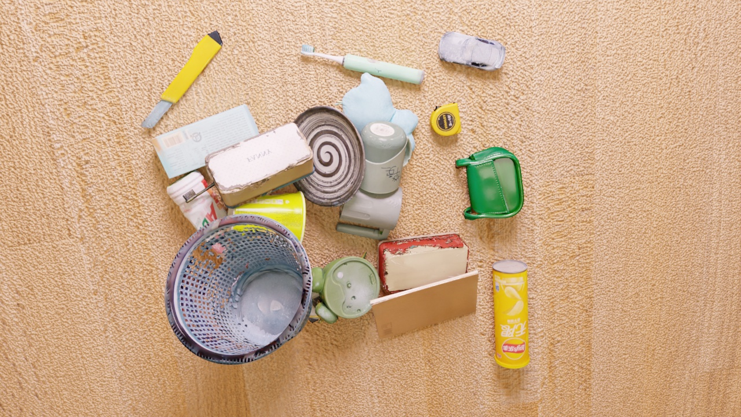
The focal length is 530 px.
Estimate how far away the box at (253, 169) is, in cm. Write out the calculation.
Edge pixels: (215, 187), (311, 148)
True size across the view: about 17.3 cm
Size in pixels = sqrt((311 - 215)^2 + (187 - 148)^2) = 104 px
Depth = focal length * true size / size in pixels = 530 * 17.3 / 104 = 88.2 cm
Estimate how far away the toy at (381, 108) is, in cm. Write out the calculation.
Edge pixels: (346, 92), (409, 157)
True size across the view: about 16.4 cm
Size in pixels = sqrt((409 - 346)^2 + (157 - 92)^2) = 91 px
Depth = focal length * true size / size in pixels = 530 * 16.4 / 91 = 95.5 cm
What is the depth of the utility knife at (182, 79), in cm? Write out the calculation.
Edge pixels: (218, 33), (143, 127)
True size across the view: about 20.9 cm
Size in pixels = sqrt((218 - 143)^2 + (127 - 33)^2) = 120 px
Depth = focal length * true size / size in pixels = 530 * 20.9 / 120 = 92.3 cm
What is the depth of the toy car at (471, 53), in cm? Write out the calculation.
Edge pixels: (439, 44), (504, 58)
True size across the view: about 12.1 cm
Size in pixels = sqrt((504 - 439)^2 + (58 - 44)^2) = 66 px
Depth = focal length * true size / size in pixels = 530 * 12.1 / 66 = 97.2 cm
